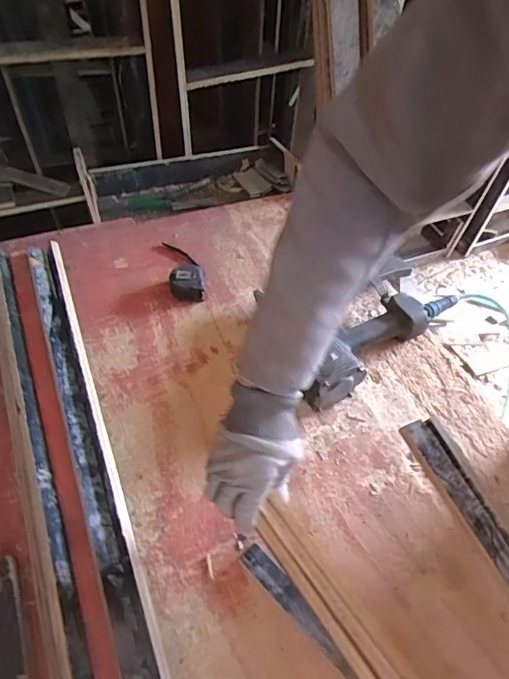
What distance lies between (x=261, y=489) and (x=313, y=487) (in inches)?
6.50

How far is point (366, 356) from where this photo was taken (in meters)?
0.698

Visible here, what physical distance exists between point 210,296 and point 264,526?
0.433m

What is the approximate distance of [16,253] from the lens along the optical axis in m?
0.775

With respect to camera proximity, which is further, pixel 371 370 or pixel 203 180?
pixel 203 180

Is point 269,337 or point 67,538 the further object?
point 67,538

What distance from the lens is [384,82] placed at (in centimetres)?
29.4

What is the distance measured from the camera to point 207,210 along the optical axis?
3.067 ft

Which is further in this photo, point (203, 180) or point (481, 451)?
point (203, 180)

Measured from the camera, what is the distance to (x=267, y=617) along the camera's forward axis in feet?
1.539

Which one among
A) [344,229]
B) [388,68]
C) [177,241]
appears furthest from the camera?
[177,241]

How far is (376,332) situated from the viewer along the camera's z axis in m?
0.687

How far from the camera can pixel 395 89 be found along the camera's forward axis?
0.292m

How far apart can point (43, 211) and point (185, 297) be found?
1.849 ft

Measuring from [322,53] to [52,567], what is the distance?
958 millimetres

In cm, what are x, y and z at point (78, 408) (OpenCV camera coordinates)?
(-23.9, 9.5, 59.6)

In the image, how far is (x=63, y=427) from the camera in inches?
22.72

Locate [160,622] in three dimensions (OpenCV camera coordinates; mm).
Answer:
(-101, 306, 459)

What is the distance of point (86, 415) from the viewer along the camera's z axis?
0.593 meters

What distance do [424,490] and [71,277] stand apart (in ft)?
2.149

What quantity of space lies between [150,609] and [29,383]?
0.335 meters

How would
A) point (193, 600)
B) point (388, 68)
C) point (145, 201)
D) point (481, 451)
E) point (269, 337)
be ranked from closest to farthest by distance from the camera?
point (388, 68)
point (269, 337)
point (193, 600)
point (481, 451)
point (145, 201)

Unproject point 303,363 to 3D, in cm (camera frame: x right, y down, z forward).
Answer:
(4.9, 2.4, 43.3)
